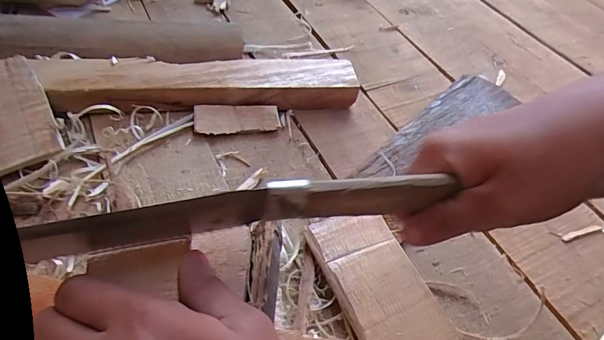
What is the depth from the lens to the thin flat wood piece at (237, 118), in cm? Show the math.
Opposite edges: (193, 120), (279, 120)
Physical span across the view: about 8.2 cm
Apparent span = 279 - 193 = 86 px
Focal length: about 420 px
Depth = focal length * physical span / apparent span = 420 * 8.2 / 86 = 40.0 cm
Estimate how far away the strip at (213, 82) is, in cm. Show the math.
Opposite edges: (42, 86), (359, 84)
Physical span across the view: about 31.3 cm
Apparent span = sqrt((359 - 42)^2 + (86 - 84)^2) = 317 px
Depth = focal length * physical span / apparent span = 420 * 31.3 / 317 = 41.5 cm
